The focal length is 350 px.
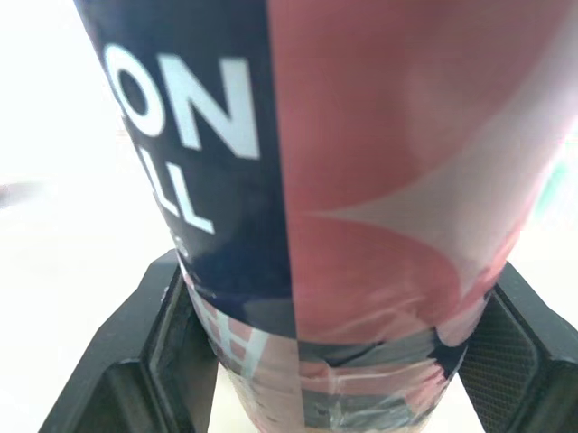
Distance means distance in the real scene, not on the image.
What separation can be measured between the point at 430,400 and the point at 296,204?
0.050 m

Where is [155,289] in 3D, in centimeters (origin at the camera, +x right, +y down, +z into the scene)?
(-2.5, 1.3, 6.5)

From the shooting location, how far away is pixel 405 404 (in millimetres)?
64

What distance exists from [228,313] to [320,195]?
26 mm

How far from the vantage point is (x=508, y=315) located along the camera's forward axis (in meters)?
0.063

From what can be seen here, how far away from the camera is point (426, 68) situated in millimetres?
37

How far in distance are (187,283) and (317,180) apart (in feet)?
0.111

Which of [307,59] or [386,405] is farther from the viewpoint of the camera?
[386,405]

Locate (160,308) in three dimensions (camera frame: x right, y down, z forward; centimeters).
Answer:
(-2.2, 1.6, 6.1)

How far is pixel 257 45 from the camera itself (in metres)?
0.037

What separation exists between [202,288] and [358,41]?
4.3cm

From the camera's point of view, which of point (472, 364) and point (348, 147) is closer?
point (348, 147)

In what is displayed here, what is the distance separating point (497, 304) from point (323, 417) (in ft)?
0.125

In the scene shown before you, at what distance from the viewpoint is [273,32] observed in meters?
0.036

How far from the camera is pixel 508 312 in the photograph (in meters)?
0.063

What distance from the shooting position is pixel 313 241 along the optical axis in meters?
0.051

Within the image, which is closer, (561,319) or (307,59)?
(307,59)

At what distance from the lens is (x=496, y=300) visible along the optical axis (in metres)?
0.066

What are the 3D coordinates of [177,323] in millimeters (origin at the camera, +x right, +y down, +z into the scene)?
(-20, 19, 64)

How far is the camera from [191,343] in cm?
6.7
